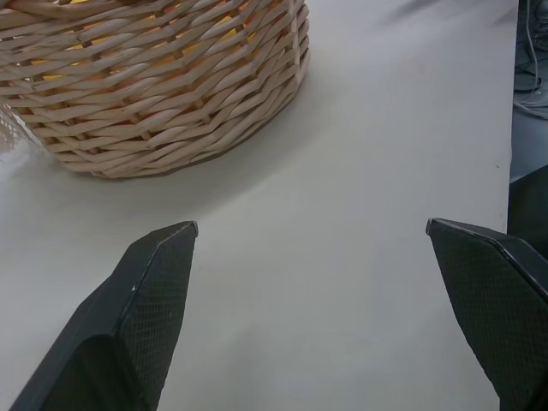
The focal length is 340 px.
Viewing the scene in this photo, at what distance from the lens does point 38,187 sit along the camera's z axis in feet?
0.72

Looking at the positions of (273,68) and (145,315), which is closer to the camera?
(145,315)

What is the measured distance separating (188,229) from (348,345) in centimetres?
7.3

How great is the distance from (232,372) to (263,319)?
23mm

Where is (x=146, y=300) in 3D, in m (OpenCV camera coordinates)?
(-0.025, 0.018, 0.065)

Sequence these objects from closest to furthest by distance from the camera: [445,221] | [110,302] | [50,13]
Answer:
[110,302], [445,221], [50,13]

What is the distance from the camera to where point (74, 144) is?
0.20 m

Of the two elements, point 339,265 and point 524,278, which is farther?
point 339,265

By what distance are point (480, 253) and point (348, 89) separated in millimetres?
179

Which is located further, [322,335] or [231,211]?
[231,211]

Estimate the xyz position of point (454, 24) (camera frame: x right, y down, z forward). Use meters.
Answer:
(0.144, -0.146, 0.267)

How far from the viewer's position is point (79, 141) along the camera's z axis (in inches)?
7.66

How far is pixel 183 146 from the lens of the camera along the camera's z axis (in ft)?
0.66

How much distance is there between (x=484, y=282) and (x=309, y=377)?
0.227 feet

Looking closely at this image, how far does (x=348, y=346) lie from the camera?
0.399ft

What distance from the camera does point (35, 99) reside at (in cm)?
17.8

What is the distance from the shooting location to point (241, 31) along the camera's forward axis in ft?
0.56

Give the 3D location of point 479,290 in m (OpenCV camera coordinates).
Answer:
(0.047, 0.019, 0.076)

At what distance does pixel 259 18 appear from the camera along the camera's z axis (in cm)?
17.5

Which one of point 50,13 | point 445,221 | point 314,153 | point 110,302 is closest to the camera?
point 110,302

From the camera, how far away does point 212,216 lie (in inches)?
7.00

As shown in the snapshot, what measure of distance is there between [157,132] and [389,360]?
0.529 feet

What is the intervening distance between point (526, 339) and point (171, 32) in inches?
6.62
